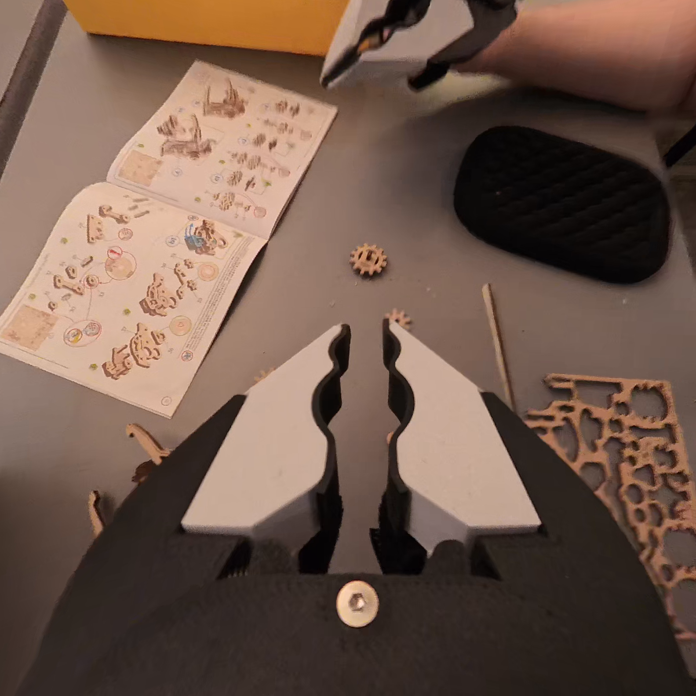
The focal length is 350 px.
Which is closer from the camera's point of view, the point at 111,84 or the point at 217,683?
the point at 217,683

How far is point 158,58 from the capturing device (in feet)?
1.16

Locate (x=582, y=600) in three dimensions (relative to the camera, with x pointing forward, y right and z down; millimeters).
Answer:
(50, 36, 38)

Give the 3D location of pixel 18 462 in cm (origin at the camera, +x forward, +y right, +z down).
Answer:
(23.4, -20.5, 7.3)

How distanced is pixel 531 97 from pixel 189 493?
1.492ft

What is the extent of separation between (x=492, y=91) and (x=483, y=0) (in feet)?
0.49

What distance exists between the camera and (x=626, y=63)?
31.4cm

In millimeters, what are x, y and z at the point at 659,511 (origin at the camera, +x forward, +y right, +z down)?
(227, 215, 113)

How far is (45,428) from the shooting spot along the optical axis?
240mm

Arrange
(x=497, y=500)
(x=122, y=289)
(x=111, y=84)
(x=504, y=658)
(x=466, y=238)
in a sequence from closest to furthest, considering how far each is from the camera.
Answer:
(x=504, y=658) → (x=497, y=500) → (x=122, y=289) → (x=466, y=238) → (x=111, y=84)

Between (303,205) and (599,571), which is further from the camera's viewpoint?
(303,205)

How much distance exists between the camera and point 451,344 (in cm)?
26.5

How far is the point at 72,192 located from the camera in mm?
300

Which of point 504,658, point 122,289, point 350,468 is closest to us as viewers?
point 504,658

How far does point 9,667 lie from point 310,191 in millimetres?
359

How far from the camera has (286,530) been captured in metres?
0.07

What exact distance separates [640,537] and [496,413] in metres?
0.23

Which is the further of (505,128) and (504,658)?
(505,128)

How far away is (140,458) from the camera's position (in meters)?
0.24

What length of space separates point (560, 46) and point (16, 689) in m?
0.59

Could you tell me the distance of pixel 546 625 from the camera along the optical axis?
0.04 metres

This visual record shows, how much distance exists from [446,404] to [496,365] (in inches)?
7.57

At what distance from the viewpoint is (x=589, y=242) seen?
0.28 m
